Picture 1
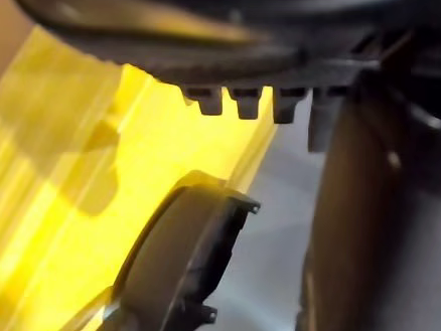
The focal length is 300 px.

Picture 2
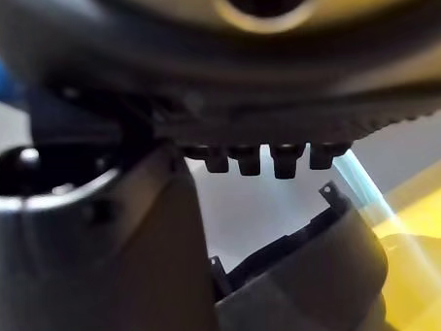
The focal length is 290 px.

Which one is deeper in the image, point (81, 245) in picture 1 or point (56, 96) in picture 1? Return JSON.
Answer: {"estimate": "point (81, 245) in picture 1"}
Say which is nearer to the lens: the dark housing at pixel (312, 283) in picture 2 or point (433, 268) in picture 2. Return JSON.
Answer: {"estimate": "dark housing at pixel (312, 283) in picture 2"}
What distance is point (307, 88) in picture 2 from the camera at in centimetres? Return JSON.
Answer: {"estimate_cm": 4.6}
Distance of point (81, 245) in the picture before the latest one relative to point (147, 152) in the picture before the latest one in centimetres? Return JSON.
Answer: {"estimate_cm": 5.1}
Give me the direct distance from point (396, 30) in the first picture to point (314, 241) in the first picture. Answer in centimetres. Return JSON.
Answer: {"estimate_cm": 4.5}
